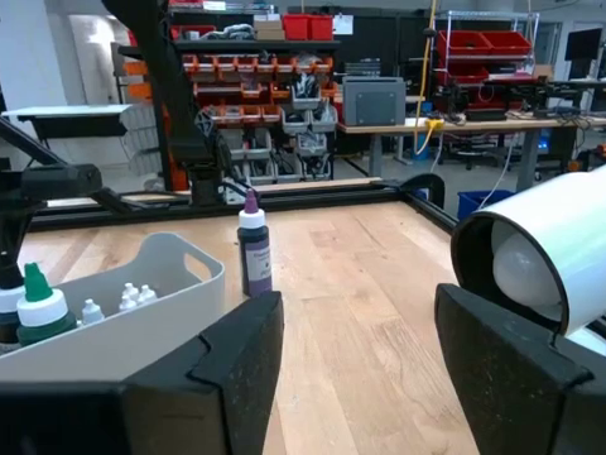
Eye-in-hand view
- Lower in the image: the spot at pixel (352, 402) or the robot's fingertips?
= the spot at pixel (352, 402)
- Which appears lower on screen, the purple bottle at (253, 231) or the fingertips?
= the fingertips
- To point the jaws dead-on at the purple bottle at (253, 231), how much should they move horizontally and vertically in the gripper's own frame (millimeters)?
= left: 85; down: 102
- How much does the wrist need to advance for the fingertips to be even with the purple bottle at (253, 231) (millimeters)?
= 314
